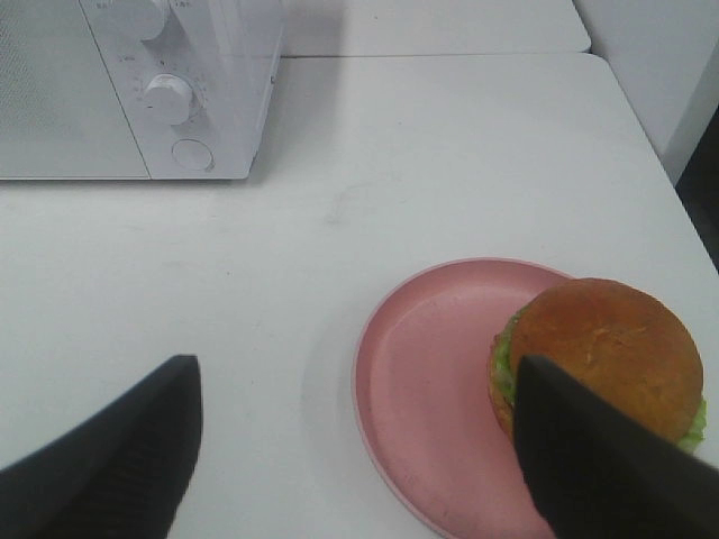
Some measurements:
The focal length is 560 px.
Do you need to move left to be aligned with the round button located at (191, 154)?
yes

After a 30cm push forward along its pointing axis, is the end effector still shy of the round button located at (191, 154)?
yes

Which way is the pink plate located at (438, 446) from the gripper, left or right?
right

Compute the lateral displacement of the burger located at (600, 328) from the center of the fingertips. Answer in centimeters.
right 13.4cm

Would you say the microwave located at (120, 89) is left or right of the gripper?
left

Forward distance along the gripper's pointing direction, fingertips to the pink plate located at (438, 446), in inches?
roughly 7.5in

